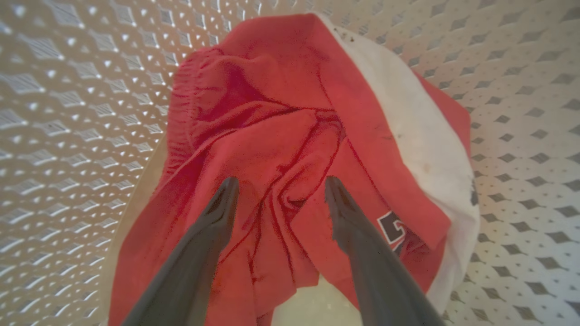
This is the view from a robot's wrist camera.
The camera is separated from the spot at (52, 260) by 4 inches.
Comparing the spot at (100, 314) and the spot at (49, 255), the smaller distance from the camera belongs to the spot at (49, 255).
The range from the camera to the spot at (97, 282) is 5 inches.
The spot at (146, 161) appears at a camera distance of 5 inches.
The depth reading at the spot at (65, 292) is 4 inches.
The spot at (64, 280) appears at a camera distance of 4 inches.
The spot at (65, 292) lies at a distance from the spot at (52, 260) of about 1 inch.
